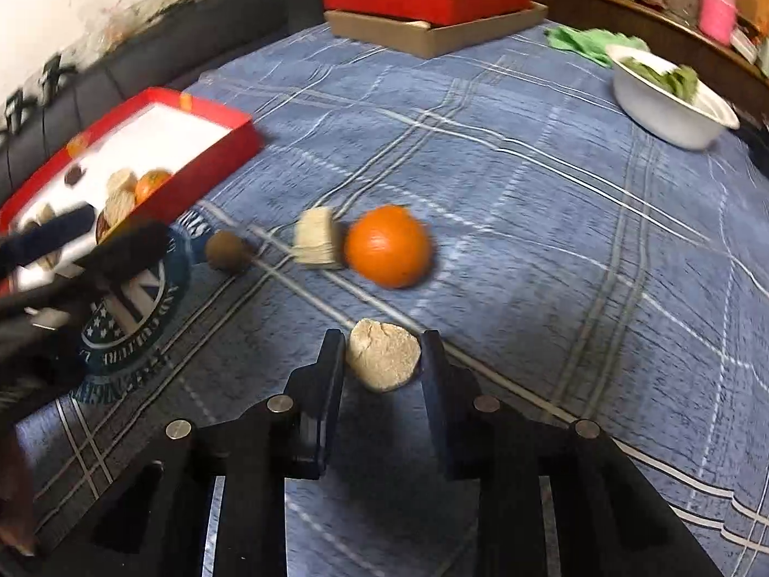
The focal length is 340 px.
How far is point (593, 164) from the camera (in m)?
0.19
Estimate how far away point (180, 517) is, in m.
0.04
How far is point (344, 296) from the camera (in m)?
0.15
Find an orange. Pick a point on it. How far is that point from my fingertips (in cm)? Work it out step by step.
Where the fingertips would meet: at (383, 353), depth ≈ 12.9 cm
Orange: at (389, 248), depth ≈ 13.1 cm
Forward = object depth − fingertip depth = 13.1 − 12.9 = 0.2 cm
Right of the fingertips ≈ 0.2 cm
Down from the fingertips ≈ -4.1 cm
Distance = √(forward² + right² + down²) = √(0.2² + 0.2² + (-4.1)²) = 4.1 cm
